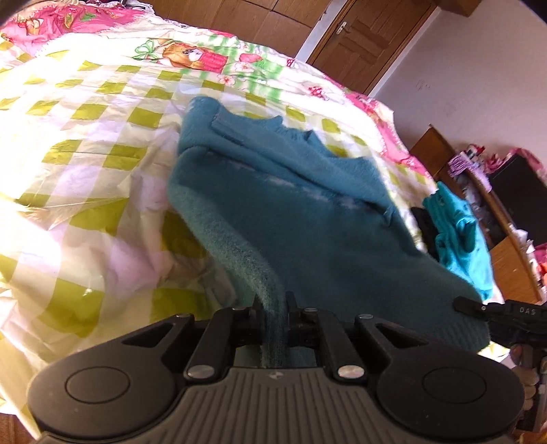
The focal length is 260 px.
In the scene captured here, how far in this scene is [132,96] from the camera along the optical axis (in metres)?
0.373

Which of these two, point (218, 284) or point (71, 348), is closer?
point (71, 348)

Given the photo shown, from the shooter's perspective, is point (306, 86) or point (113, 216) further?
point (306, 86)

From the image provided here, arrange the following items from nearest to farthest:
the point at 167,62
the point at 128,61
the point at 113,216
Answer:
the point at 113,216 < the point at 128,61 < the point at 167,62

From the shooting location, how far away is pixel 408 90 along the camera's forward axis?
2.189 meters

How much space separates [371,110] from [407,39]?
2250mm

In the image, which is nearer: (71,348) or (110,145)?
(71,348)

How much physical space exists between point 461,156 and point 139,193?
61.34 inches

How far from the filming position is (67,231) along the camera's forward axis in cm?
18.3

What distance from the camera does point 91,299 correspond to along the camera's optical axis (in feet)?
0.577

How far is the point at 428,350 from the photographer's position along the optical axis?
6.3 centimetres

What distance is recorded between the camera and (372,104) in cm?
115.1

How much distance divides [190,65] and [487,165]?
6.104ft

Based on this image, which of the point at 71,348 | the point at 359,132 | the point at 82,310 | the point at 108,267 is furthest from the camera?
the point at 359,132

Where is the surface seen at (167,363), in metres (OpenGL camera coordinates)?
(-0.032, -0.037, -0.065)

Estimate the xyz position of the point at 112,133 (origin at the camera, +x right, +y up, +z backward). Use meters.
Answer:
(-0.241, 0.154, -0.297)

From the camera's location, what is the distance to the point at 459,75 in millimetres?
1557

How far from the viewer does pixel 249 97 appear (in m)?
0.550

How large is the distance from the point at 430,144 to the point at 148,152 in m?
1.737

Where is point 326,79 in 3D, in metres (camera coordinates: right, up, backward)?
(0.237, 0.746, -1.020)

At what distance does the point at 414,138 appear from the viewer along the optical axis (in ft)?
6.824

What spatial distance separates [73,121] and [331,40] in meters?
2.864

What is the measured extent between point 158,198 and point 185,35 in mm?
814
